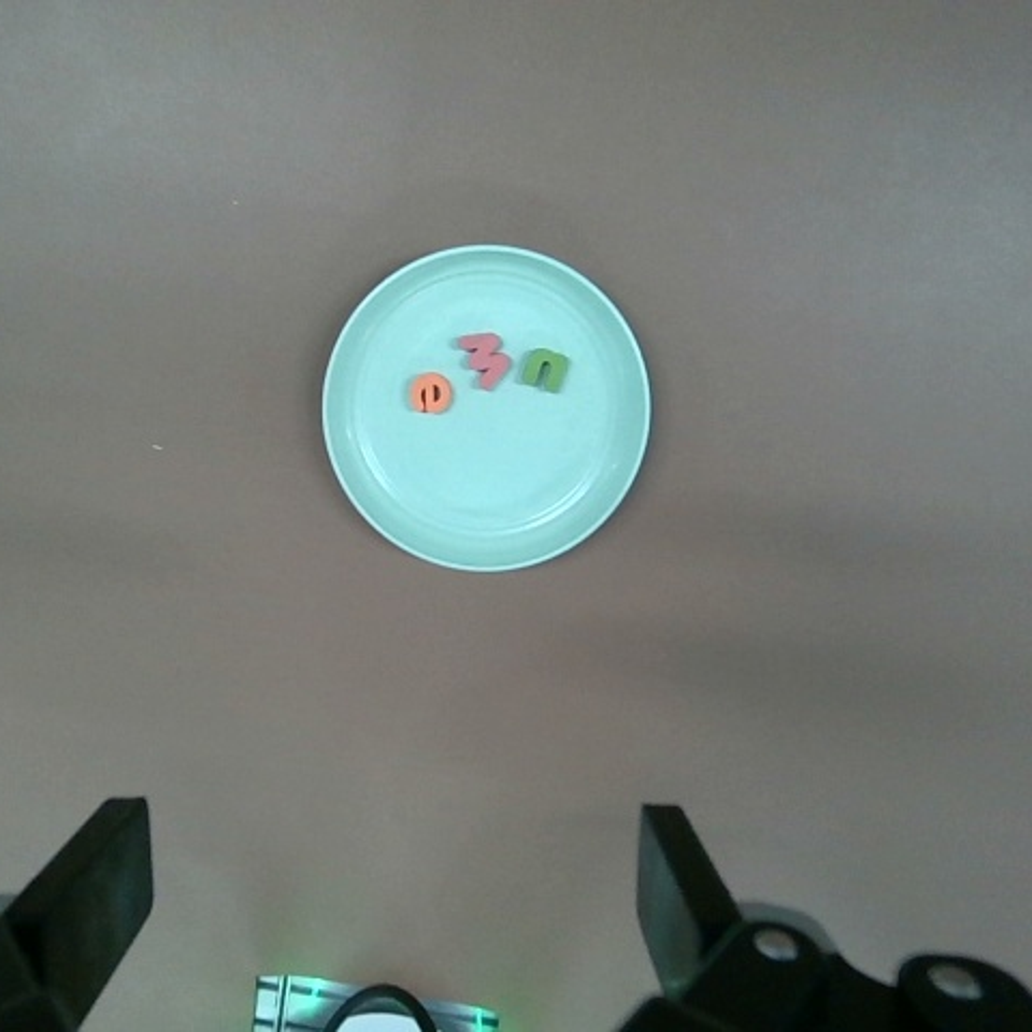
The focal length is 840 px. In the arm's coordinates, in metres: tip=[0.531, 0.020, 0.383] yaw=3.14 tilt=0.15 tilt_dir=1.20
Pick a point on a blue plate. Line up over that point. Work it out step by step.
Blue plate: pixel (497, 482)
Where the gripper would land: (466, 459)
Error right in the picture ~ 0.020 m
Error up in the picture ~ -0.015 m
Picture right, in the arm's axes = (cos(yaw), sin(yaw)) = (cos(3.14), sin(3.14)) = (-1.000, 0.002)
Picture up, in the arm's axes = (-sin(yaw), cos(yaw)) = (-0.002, -1.000)
Move = error right * picture right + error up * picture up = 0.020 * (-1.000, 0.002) + (-0.015) * (-0.002, -1.000) = (-0.020, 0.015) m
New position = tip + move = (0.531, 0.020) + (-0.020, 0.015) = (0.511, 0.035) m
Length of the move = sqrt((-0.020)**2 + 0.015**2) = 0.025 m
Lined up before moving (within 0.02 m)? 0.025 >= 0.02, so no
